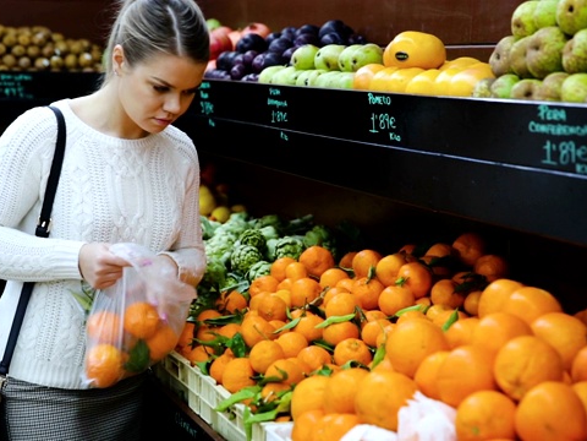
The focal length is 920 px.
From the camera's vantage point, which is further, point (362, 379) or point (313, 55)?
point (313, 55)

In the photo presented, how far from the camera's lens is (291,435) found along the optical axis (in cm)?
217

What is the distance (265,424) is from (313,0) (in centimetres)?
255

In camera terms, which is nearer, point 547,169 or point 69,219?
point 547,169

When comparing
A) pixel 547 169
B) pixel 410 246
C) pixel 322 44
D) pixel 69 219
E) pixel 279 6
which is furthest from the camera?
pixel 279 6

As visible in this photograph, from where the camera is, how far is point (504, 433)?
5.62 feet

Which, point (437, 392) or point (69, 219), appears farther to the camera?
point (69, 219)

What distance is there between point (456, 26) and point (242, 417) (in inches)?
61.0

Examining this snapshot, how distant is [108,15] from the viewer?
632 centimetres

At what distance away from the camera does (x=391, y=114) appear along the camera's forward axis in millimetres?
2403

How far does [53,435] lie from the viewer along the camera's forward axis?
262 cm

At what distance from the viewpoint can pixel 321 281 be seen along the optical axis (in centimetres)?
310

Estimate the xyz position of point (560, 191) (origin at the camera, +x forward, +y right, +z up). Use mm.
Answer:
(1759, 504, 54)

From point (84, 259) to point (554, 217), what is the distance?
1243mm

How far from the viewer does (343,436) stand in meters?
1.93

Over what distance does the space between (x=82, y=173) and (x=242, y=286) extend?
3.67 ft

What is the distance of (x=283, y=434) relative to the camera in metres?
2.21

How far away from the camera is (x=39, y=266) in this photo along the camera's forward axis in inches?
97.0

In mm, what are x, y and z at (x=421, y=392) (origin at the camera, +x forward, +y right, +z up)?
(1910, 263, -355)

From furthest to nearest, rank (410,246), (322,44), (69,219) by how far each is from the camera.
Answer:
(322,44) → (410,246) → (69,219)

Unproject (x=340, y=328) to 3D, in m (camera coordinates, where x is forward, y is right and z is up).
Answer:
(2.62, 0.13, -0.31)

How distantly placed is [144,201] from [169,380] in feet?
2.52

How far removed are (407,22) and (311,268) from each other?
3.27 ft
